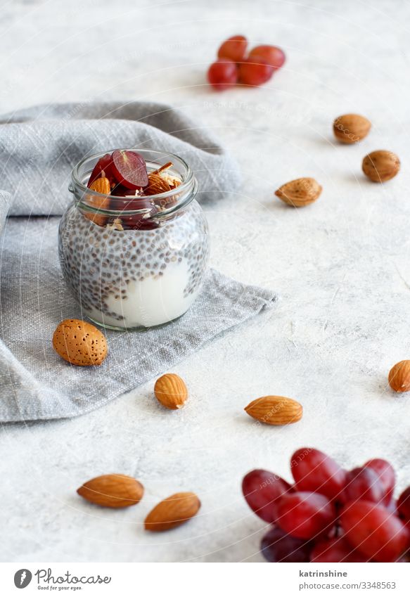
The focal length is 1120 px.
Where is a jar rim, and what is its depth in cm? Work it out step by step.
Position in the image: (143, 197)
Edges: (71, 174), (193, 176)
Apparent size = sqrt((193 - 71)**2 + (176 - 174)**2) = 122 px
Physical size ~ 5.3 cm
Depth = focal length * physical size / apparent size = 1120 * 5.3 / 122 = 48.7 cm
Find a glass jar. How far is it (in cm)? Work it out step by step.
Position in the image: (134, 249)
Edges: (117, 328), (155, 152)
Apparent size = sqrt((155 - 117)**2 + (328 - 152)**2) = 180 px
Physical size ~ 7.8 cm
Depth = focal length * physical size / apparent size = 1120 * 7.8 / 180 = 48.5 cm
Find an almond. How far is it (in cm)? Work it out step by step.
Position in the image: (112, 491)
Edges: (77, 490), (143, 491)
Apparent size = sqrt((143 - 77)**2 + (491 - 490)**2) = 66 px
Physical size ~ 2.5 cm
Depth = focal length * physical size / apparent size = 1120 * 2.5 / 66 = 42.4 cm
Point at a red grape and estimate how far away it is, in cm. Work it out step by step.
Position in the image: (304, 514)
Edges: (278, 512), (335, 515)
Apparent size = sqrt((335 - 278)**2 + (515 - 512)**2) = 57 px
Physical size ~ 2.0 cm
Depth = focal length * physical size / apparent size = 1120 * 2.0 / 57 = 39.3 cm
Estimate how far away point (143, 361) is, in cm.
48.7
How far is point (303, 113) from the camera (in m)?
0.710
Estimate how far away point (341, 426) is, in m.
0.457
